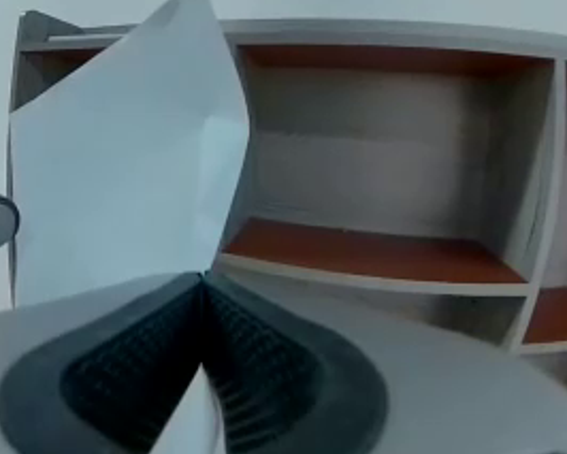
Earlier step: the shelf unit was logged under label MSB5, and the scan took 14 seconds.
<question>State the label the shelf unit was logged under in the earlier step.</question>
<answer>The shelf unit was logged under label MSB5.</answer>
<question>Is the spot at pixel (459, 271) nearer to the camera than the spot at pixel (391, 165), or the other way round?</question>
<answer>The spot at pixel (459, 271).</answer>
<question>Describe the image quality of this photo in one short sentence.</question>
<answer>The photo is soft and slightly blurry, with a cool, bluish tint.</answer>
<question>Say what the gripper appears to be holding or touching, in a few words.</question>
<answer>a white, paper-like sheet</answer>
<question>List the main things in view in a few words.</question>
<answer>shelving unit, white sheet, dark gripper fingers, pale wall</answer>
<question>Which sits in front relative to the camera, the spot at pixel (322, 184) or the shelf located at (384, 256)?</question>
<answer>The shelf located at (384, 256).</answer>
<question>What depth does the camera see the spot at pixel (380, 199) at?</question>
<answer>Roughly 41.0cm.</answer>
